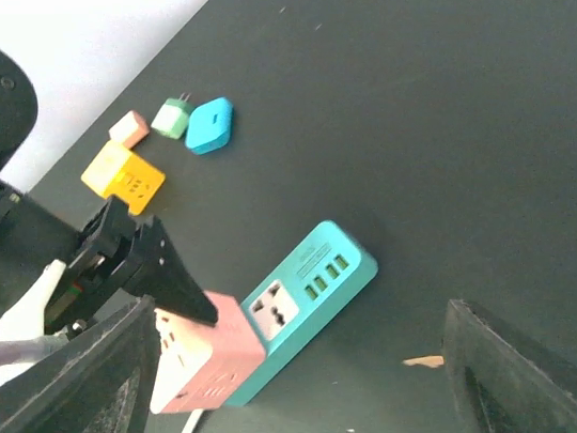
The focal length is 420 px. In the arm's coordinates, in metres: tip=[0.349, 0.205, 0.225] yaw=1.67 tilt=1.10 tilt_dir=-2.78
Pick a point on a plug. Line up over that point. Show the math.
Plug: at (328, 267)
Spot straight below the gripper: (458, 405)
Offset right in the picture ≈ -0.069 m
Offset up in the picture ≈ 0.090 m
Picture right, in the arm's axes = (cos(yaw), sin(yaw)) = (cos(1.67), sin(1.67)) = (-0.099, 0.995)
Picture up, in the arm's axes = (-sin(yaw), cos(yaw)) = (-0.995, -0.099)
Move = offset right * picture right + offset up * picture up = -0.069 * (-0.099, 0.995) + 0.090 * (-0.995, -0.099) = (-0.083, -0.078) m
Goal = tip + move = (0.349, 0.205) + (-0.083, -0.078) = (0.266, 0.127) m
Distance to move = sqrt((-0.083)^2 + (-0.078)^2) = 0.114 m
Lined up before moving (within 0.02 m)? 0.114 >= 0.02, so no
